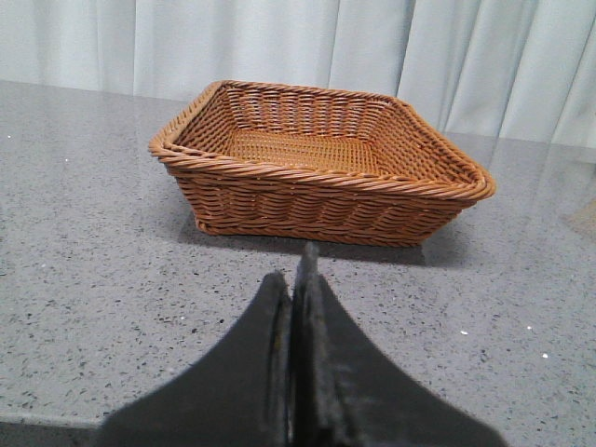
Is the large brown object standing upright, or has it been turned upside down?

Standing upright

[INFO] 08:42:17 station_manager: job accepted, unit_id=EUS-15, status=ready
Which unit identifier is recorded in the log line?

EUS-15

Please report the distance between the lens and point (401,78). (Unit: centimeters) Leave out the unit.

74.6

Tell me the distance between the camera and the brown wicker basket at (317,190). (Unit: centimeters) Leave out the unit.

29.8

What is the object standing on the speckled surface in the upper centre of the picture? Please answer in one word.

Basket

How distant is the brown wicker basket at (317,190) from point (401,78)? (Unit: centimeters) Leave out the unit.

51.3

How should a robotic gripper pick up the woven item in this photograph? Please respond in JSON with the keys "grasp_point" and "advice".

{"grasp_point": "the rim", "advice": "Place one jaw on each side of the wall at the rim, close gently to avoid crushing the weave, and lift slowly while keeping it level."}

